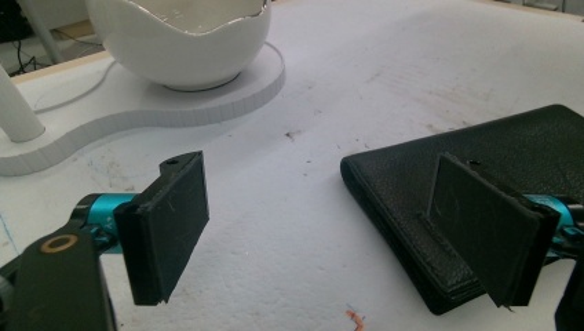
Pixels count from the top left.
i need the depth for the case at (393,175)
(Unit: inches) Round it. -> 7 inches.
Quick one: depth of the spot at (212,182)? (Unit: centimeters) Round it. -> 19 centimeters.
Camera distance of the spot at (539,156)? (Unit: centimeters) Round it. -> 19 centimeters.
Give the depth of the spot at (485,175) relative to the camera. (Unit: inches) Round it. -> 3 inches.
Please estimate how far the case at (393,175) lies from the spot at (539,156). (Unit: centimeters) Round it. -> 10 centimeters.
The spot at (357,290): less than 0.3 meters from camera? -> Yes.
